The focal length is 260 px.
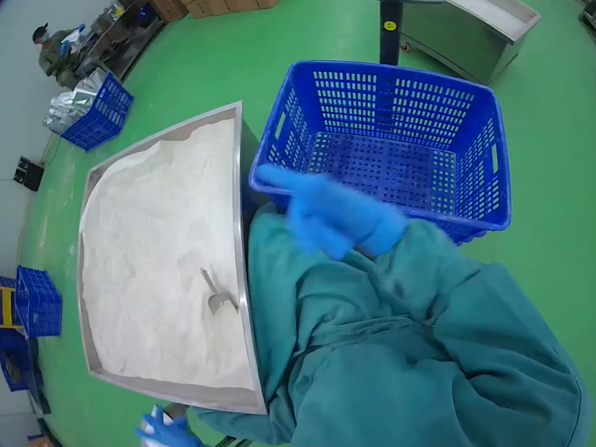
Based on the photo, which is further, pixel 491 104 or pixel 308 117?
pixel 308 117

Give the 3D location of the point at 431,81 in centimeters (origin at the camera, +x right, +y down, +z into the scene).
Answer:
(36.3, -40.8, 57.7)

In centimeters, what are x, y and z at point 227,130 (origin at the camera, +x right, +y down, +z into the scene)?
(-23.2, -29.9, 77.4)

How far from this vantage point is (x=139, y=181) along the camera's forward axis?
799 mm

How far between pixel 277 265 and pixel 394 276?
0.265 metres

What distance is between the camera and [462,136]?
2.386ft

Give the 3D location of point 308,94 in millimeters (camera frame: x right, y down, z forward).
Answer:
(25, -417, 758)

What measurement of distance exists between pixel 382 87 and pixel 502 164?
0.415m

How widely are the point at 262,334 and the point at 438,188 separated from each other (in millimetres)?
767

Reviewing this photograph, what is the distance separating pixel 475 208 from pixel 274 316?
617 millimetres

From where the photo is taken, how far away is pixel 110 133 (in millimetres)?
1748

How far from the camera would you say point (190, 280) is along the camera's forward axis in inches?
32.10

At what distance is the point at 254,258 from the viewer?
0.551m

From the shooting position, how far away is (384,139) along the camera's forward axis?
0.932 m

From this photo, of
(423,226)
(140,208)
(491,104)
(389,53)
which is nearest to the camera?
(423,226)

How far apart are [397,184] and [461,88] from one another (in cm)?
42.3

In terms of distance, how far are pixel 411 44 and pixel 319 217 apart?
1598mm

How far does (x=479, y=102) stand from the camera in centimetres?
55.5

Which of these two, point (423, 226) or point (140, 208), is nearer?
point (423, 226)

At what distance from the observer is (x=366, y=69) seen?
615mm

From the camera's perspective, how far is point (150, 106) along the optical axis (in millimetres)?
1806

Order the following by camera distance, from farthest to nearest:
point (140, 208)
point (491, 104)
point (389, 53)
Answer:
point (140, 208) → point (389, 53) → point (491, 104)
